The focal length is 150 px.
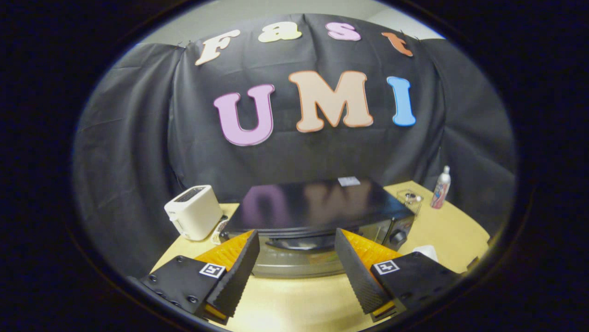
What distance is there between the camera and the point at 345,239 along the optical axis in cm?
10.9

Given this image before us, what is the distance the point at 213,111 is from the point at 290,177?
0.52 m

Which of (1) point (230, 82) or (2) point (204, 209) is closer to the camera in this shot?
(2) point (204, 209)

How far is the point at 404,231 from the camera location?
0.18 meters

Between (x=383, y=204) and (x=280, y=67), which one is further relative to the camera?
(x=280, y=67)

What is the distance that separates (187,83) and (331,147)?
0.90 meters

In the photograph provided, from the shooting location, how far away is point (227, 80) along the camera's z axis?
0.57 metres

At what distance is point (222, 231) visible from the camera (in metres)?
0.20

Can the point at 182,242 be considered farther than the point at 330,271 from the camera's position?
Yes

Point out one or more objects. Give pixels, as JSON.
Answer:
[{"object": "pale wooden tabletop", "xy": [299, 300]}]

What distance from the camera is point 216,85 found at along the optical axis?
0.58m

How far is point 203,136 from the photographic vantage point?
644 mm

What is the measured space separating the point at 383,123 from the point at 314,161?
400mm

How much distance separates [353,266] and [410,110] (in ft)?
2.85

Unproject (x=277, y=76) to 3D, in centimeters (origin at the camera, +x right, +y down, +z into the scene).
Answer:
(-7.7, -45.3, 56.0)

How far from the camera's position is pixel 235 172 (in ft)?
2.26

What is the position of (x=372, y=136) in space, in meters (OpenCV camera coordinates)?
(0.364, -0.161, 0.629)

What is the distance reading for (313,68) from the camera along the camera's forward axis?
54.0 cm
